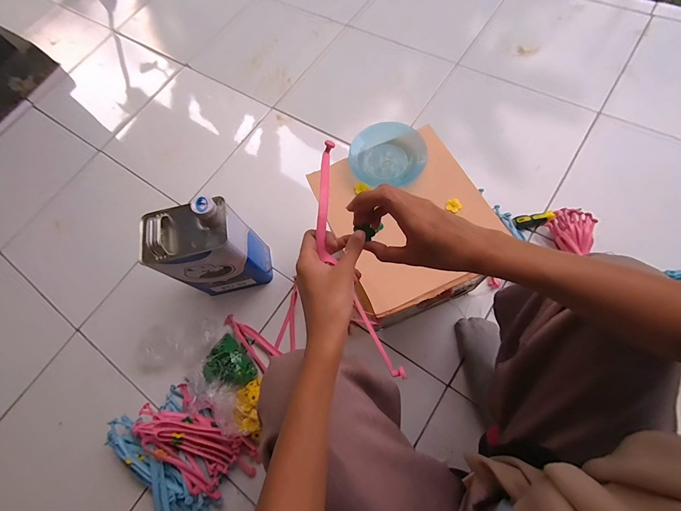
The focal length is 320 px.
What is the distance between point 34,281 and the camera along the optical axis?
0.835 m

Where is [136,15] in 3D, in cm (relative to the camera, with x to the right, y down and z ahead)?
(-78.4, -92.4, 121.8)

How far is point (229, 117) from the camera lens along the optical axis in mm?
952

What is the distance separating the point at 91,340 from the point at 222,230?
20.00 inches

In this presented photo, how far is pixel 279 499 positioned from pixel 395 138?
511 mm

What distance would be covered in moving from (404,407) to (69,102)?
1539mm

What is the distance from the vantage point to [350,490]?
29.4 centimetres

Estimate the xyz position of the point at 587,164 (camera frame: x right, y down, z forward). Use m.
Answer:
(0.691, -0.255, 0.885)

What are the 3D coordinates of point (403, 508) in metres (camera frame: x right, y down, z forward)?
(0.063, 0.254, 0.317)

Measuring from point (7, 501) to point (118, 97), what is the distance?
1.434 m

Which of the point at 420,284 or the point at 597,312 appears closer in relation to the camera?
the point at 597,312

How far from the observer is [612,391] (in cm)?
30.9

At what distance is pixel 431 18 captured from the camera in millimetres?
1080

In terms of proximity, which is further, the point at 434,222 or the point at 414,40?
the point at 414,40

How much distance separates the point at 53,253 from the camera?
2.821ft

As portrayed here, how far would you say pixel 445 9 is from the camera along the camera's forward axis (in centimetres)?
105.1

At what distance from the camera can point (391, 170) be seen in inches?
21.21

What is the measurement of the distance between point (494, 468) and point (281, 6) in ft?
4.480

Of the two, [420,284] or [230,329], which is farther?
[230,329]

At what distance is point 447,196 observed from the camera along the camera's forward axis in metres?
0.530

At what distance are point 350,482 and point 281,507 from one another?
0.084m

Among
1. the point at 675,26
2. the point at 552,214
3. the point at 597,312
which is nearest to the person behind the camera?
the point at 597,312

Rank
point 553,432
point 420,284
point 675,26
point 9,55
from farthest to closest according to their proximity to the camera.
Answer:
point 9,55 > point 675,26 > point 420,284 > point 553,432
